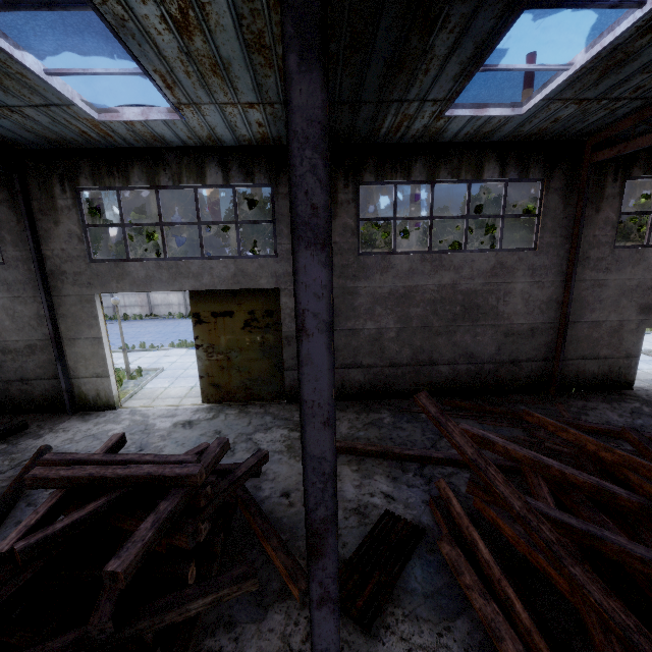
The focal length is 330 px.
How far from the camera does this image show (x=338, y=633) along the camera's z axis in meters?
2.74

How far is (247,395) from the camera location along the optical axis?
1107 cm

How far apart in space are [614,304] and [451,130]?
7758 mm

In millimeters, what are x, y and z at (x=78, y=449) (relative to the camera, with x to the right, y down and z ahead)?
(-6578, 3296, 8680)

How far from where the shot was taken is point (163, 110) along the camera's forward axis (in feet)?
24.5

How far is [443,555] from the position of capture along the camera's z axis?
5.28 m

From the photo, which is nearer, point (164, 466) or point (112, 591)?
point (112, 591)

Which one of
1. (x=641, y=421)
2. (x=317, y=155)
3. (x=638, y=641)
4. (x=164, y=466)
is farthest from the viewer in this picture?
(x=641, y=421)

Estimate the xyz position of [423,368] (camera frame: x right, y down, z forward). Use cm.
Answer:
(324, 141, 1084)

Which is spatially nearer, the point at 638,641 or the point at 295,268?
the point at 295,268

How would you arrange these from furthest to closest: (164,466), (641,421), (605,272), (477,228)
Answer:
(477,228)
(605,272)
(641,421)
(164,466)

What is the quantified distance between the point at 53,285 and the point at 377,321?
9903 millimetres

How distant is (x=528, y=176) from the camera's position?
958 centimetres

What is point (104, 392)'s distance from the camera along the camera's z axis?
10633 mm

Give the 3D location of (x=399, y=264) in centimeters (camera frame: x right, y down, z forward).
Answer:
(227, -190, 1002)

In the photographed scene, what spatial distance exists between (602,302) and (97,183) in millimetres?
15793

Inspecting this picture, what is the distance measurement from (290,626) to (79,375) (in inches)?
388

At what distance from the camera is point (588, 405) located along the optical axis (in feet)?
33.8

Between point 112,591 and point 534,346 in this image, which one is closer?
point 112,591

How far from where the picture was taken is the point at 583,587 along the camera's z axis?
3.73 meters

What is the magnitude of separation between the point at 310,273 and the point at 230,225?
2940 cm

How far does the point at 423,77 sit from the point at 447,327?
676 centimetres

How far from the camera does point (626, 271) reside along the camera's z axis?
1034cm
